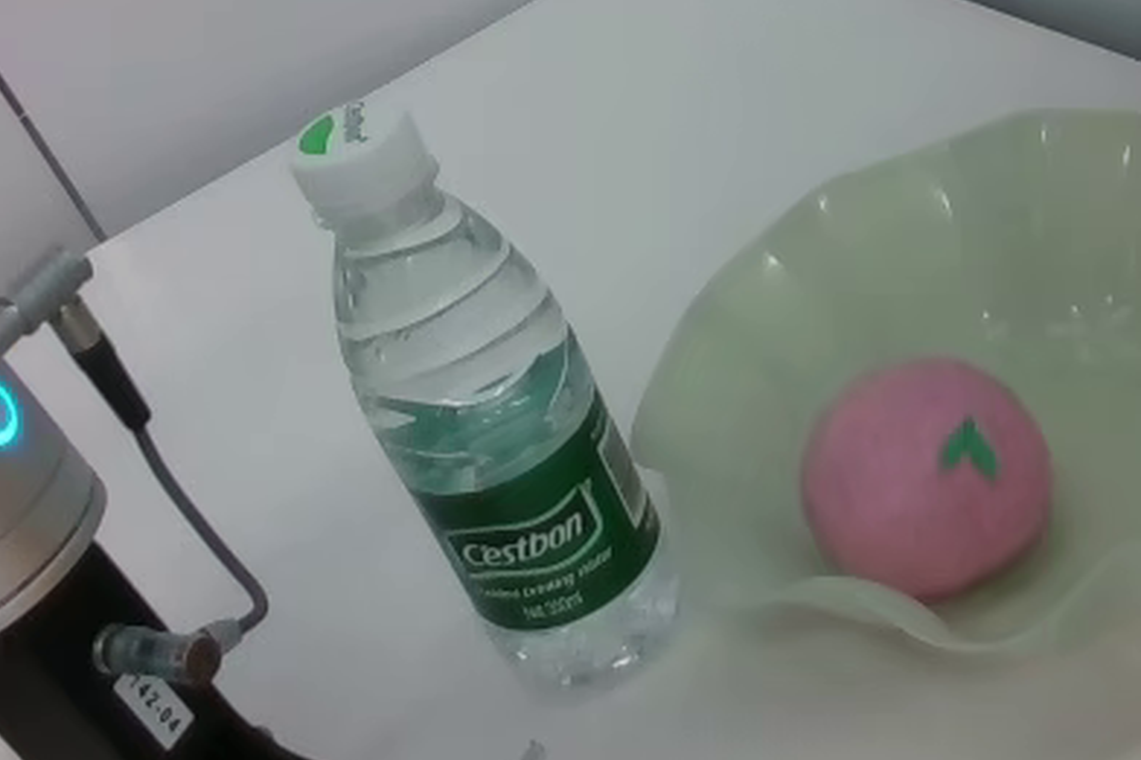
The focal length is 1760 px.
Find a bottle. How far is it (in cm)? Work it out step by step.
Pixel: (481, 438)
Edge pixels: (379, 446), (576, 339)
Size in pixels = sqrt((576 - 379)^2 + (446 - 339)^2) = 224 px
Physical size ≈ 5.8 cm
Distance = focal length * physical size / size in pixels = 1760 * 5.8 / 224 = 45.6 cm
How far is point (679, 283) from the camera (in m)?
0.662
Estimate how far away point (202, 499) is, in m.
0.651
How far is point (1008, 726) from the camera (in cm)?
44.5
